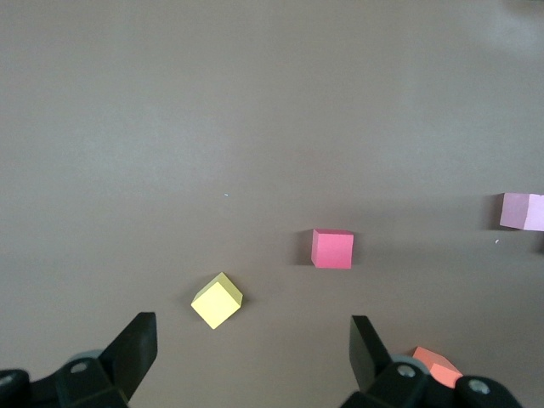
**What is the remaining forward travel for the fingers to reach the yellow block? Tell me briefly.**
I'd say 39.1cm.

**left or right for the yellow block
Tell me briefly.**
Should be left.

